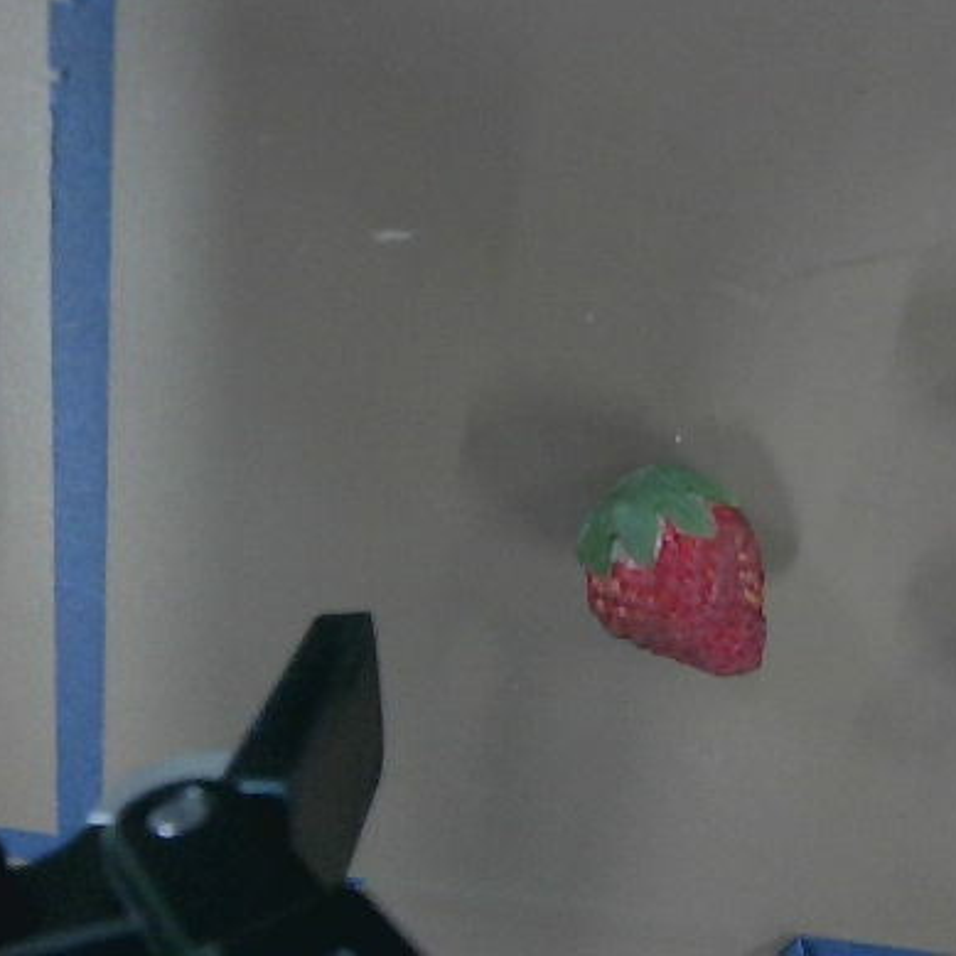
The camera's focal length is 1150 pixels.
Prompt: how wide the strawberry at pixel (669, 549) is?
Response: Approximately 3.1 centimetres.

